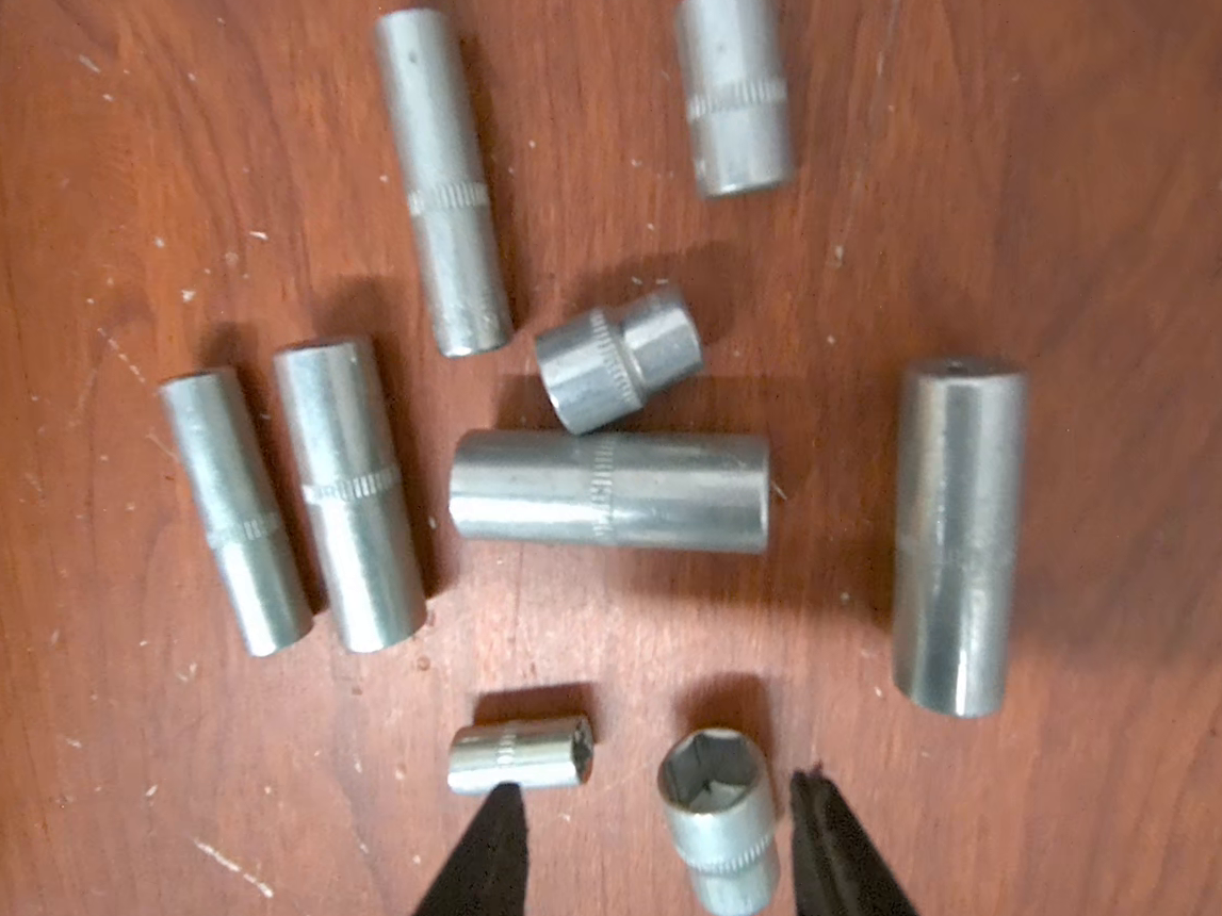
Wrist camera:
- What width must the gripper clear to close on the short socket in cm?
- 1.7 cm.
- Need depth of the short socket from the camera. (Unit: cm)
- 11.0 cm.
